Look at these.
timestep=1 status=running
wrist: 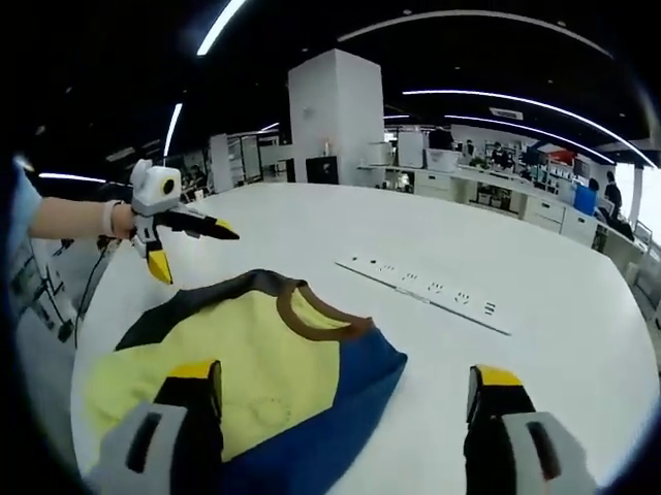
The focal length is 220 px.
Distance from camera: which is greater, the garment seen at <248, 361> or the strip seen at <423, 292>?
strip
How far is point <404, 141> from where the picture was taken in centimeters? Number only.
197.9
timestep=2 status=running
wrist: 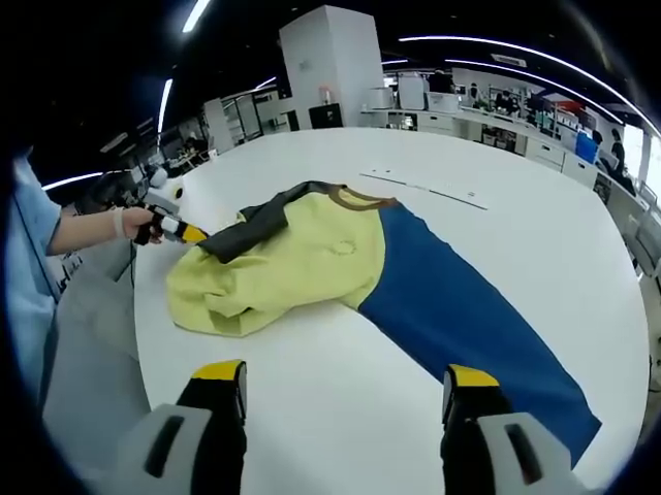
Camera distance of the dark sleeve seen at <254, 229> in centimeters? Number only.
32.2
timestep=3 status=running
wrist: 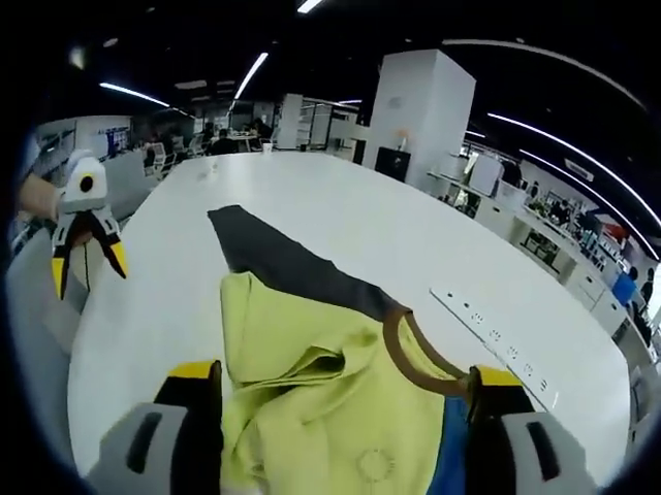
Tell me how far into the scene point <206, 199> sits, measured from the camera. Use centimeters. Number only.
50.8
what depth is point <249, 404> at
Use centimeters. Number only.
12.9
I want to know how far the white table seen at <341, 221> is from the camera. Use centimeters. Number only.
50.0
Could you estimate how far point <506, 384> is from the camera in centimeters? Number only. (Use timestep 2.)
12.8
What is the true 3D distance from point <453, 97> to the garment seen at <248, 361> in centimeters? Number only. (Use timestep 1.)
645.6
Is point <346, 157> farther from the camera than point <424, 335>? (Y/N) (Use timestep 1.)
Y.
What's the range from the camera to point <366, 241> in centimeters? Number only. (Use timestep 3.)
44.2
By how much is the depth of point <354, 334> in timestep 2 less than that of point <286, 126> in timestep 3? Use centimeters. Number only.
490.3
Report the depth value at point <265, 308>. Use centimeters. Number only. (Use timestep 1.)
26.0
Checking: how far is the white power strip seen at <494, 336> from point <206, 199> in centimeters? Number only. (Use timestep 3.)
73.0
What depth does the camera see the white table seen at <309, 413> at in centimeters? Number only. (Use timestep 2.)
14.7
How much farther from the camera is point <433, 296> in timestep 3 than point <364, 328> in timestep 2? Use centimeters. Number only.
12.7
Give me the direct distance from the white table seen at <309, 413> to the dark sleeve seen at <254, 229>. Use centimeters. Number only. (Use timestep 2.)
27.3
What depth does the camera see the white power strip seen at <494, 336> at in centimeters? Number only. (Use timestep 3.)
26.5
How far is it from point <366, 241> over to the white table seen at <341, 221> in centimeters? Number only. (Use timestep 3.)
9.3
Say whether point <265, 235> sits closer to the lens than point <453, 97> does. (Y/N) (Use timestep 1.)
Y.
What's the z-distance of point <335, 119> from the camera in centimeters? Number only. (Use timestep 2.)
226.4
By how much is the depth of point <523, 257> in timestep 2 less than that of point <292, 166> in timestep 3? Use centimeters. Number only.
78.9
